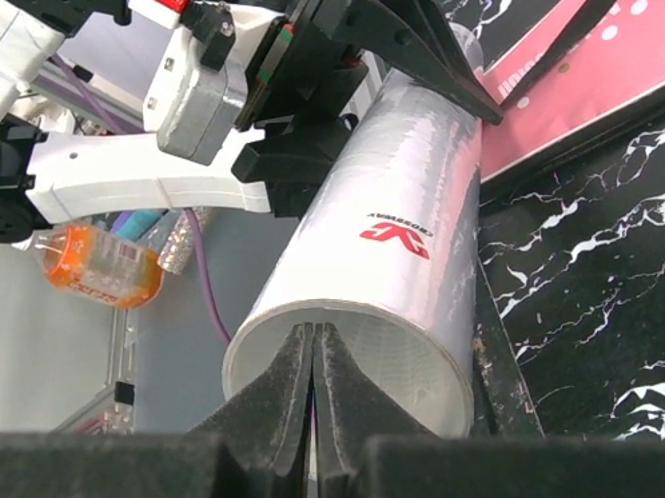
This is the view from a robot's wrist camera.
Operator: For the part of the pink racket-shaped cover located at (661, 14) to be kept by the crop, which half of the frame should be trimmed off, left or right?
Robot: left
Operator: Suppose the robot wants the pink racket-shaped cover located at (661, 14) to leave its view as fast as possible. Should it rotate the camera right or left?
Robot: left
